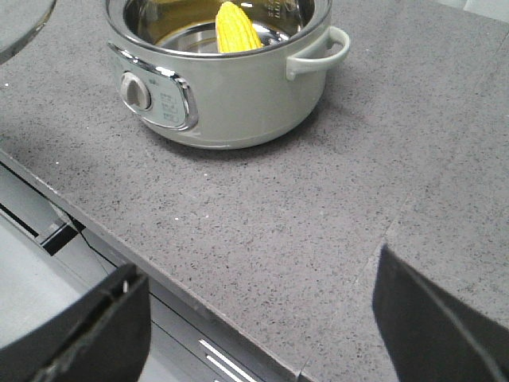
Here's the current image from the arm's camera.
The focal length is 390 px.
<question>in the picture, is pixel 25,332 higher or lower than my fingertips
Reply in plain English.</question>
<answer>In the picture, pixel 25,332 appears lower than the fingertips.</answer>
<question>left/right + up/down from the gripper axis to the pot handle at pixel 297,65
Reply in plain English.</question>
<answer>It's 1.5 in right and 1.7 in up.</answer>
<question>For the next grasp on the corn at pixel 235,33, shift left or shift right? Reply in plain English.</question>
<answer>Left!</answer>
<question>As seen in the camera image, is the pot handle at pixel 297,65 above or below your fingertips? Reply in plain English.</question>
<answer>In the camera image, the pot handle at pixel 297,65 is above the fingertips.</answer>
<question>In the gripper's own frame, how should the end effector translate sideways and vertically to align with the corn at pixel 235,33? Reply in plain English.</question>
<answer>You'd move 0.9 in left and 2.8 in up.</answer>
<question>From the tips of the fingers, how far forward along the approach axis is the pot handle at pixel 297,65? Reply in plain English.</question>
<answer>Something like 10.9 in.</answer>
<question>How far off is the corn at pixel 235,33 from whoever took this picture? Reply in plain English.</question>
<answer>It's about 17.2 in away.</answer>
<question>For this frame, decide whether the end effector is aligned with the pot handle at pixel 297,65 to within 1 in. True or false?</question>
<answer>False</answer>
